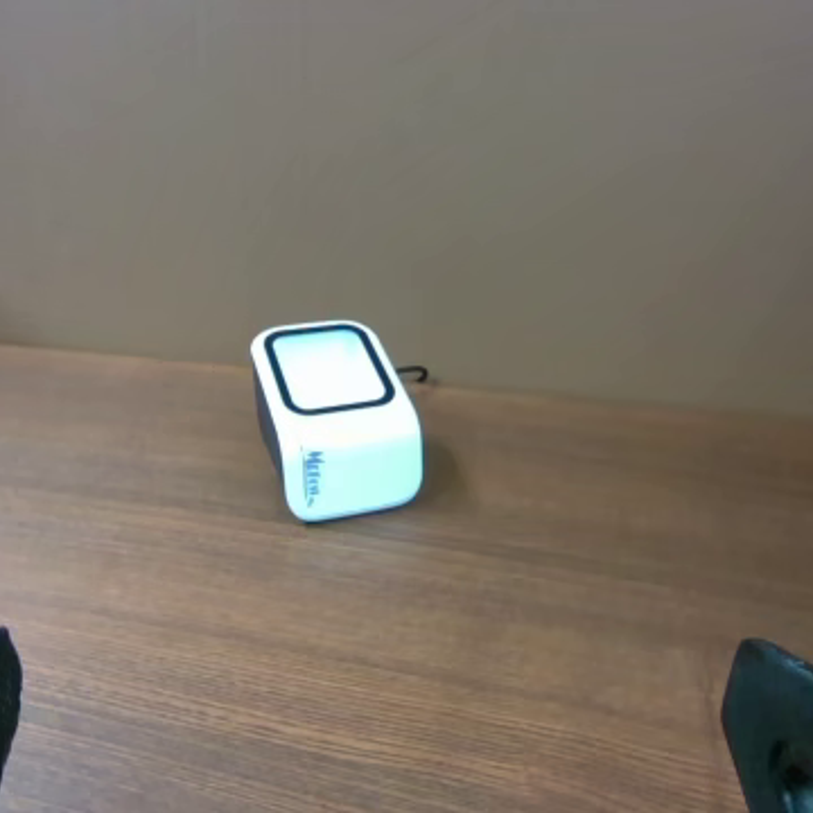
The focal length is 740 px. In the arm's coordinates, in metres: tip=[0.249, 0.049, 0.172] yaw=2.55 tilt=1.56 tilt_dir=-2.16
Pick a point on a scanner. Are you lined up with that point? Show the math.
Scanner: at (333, 423)
Spot straight below the gripper: below the image
Offset right in the image ≈ -0.024 m
Offset up in the image ≈ 0.322 m
Image right, in the arm's axes = (cos(yaw), sin(yaw)) = (cos(2.55), sin(2.55)) = (-0.830, 0.558)
Image up, in the arm's axes = (-sin(yaw), cos(yaw)) = (-0.558, -0.830)
Move = offset right × image right + offset up × image up = -0.024 × (-0.830, 0.558) + 0.322 × (-0.558, -0.830) = (-0.160, -0.281) m
Goal = tip + move = (0.249, 0.049) + (-0.160, -0.281) = (0.089, -0.232) m
Distance to move = √((-0.160)² + (-0.281)²) = 0.323 m
Lined up (within 0.02 m)? 0.323 ≥ 0.02, so no
